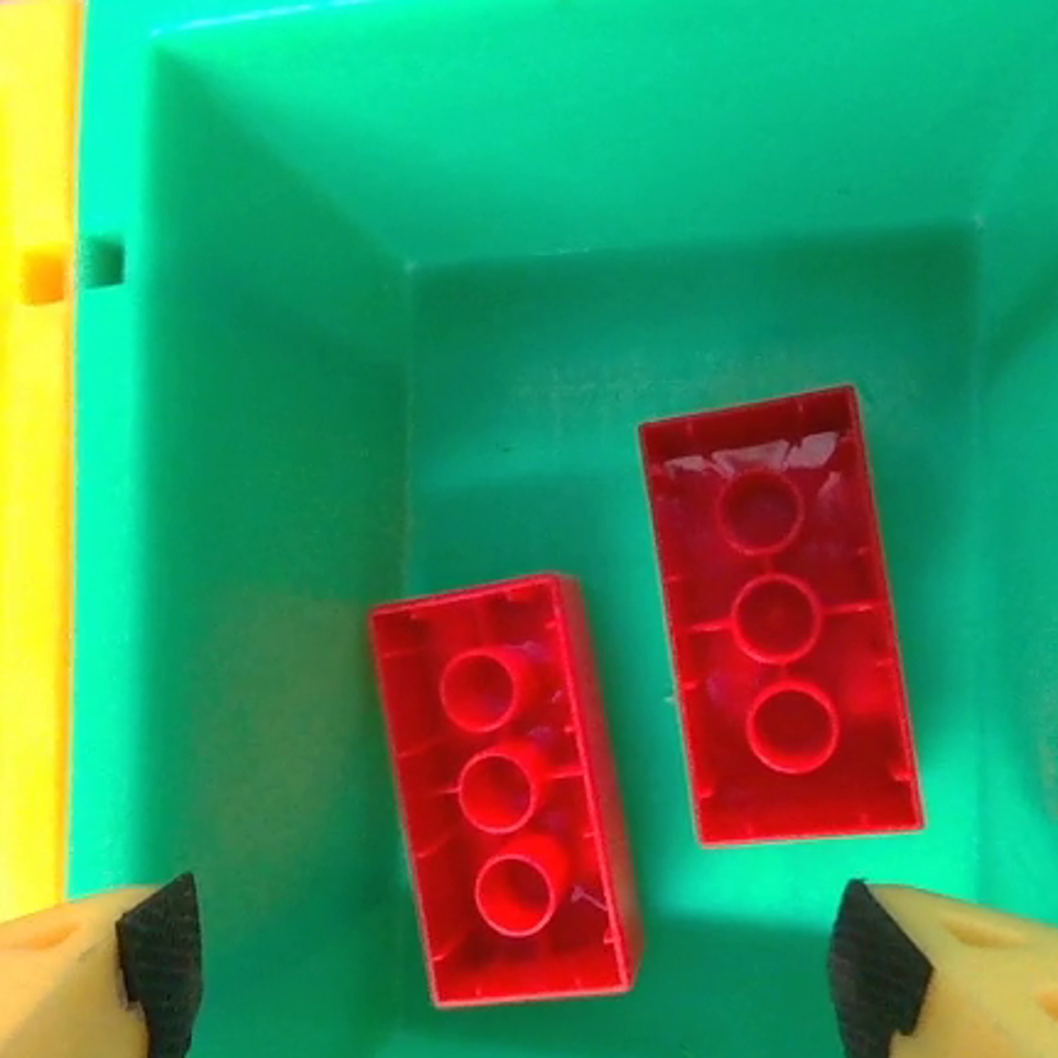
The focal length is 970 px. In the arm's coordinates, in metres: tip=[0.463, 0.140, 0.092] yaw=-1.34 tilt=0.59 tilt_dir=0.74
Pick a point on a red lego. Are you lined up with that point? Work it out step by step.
Red lego: at (509, 803)
Where the gripper would land: (638, 807)
Gap right in the picture ≈ -0.019 m
Gap up in the picture ≈ 0.001 m
Picture right, in the arm's axes = (cos(yaw), sin(yaw)) = (cos(-1.34), sin(-1.34)) = (0.229, -0.973)
Picture up, in the arm's axes = (-sin(yaw), cos(yaw)) = (0.973, 0.229)
Move = gap right × picture right + gap up × picture up = -0.019 × (0.229, -0.973) + 0.001 × (0.973, 0.229) = (-0.003, 0.019) m
Goal = tip + move = (0.463, 0.140) + (-0.003, 0.019) = (0.460, 0.159) m
Length of the move = √((-0.003)² + 0.019²) = 0.019 m
Lined up (within 0.02 m)? 0.019 < 0.02, so yes
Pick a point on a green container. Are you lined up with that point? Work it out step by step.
Green container: at (420, 234)
Where the gripper would land: (638, 807)
Gap right in the picture ≈ -0.035 m
Gap up in the picture ≈ 0.098 m
Picture right, in the arm's axes = (cos(yaw), sin(yaw)) = (cos(-1.34), sin(-1.34)) = (0.229, -0.973)
Picture up, in the arm's axes = (-sin(yaw), cos(yaw)) = (0.973, 0.229)
Move = gap right × picture right + gap up × picture up = -0.035 × (0.229, -0.973) + 0.098 × (0.973, 0.229) = (0.087, 0.056) m
Goal = tip + move = (0.463, 0.140) + (0.087, 0.056) = (0.550, 0.196) m
Length of the move = √(0.087² + 0.056²) = 0.103 m
Lined up (within 0.02 m)? 0.103 ≥ 0.02, so no
